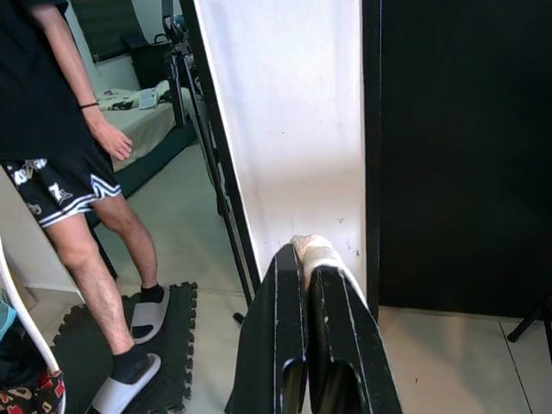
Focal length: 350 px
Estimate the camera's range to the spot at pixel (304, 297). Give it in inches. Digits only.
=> 3.2
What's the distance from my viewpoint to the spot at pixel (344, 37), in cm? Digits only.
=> 70.0
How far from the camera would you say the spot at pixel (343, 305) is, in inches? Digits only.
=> 3.0
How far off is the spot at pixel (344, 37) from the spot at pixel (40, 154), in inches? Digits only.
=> 31.5
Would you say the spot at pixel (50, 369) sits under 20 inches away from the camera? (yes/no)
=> No
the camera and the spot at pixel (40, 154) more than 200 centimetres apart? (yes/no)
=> No
